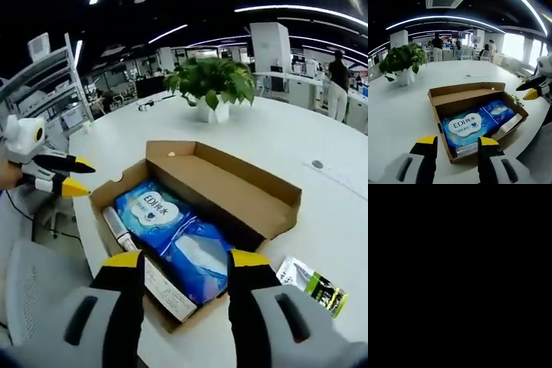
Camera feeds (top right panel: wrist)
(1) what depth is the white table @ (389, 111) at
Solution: 282 mm
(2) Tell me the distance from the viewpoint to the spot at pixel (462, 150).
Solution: 159 mm
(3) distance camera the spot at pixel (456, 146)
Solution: 179 mm
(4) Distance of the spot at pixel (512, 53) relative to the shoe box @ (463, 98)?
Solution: 5013 mm
